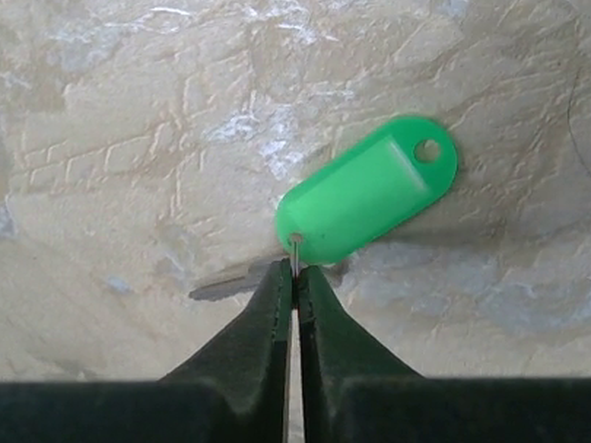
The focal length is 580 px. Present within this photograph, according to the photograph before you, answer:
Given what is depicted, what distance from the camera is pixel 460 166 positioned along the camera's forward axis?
0.136 m

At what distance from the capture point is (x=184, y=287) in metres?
0.188

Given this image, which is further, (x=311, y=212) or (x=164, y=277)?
(x=164, y=277)

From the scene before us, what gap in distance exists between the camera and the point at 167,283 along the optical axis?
7.45 inches

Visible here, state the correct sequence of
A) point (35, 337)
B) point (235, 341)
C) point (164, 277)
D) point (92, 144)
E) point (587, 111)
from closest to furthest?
point (235, 341)
point (587, 111)
point (92, 144)
point (164, 277)
point (35, 337)

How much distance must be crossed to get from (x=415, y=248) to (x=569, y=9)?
0.222 ft

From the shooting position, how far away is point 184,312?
0.194 meters

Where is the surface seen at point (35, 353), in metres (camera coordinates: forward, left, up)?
(0.236, 0.107, -0.054)

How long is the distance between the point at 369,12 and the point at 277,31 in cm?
2.2

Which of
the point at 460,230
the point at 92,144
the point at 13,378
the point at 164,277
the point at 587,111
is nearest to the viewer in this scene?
the point at 587,111

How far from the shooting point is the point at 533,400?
0.033 m

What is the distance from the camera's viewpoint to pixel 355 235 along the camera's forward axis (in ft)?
0.483

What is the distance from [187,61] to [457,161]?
70 millimetres

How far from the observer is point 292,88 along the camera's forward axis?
138 mm

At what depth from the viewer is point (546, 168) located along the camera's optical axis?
129 millimetres

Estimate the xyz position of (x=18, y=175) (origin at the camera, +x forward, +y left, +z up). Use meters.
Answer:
(0.184, 0.089, 0.015)

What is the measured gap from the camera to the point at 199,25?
13.7 centimetres

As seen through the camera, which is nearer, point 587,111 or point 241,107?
point 587,111

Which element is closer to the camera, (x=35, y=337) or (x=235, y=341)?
(x=235, y=341)

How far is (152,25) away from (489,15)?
7.9 cm

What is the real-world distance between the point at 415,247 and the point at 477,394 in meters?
0.120

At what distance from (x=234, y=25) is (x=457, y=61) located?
0.052 metres

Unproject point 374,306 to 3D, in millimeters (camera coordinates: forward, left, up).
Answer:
(167, -23, -25)
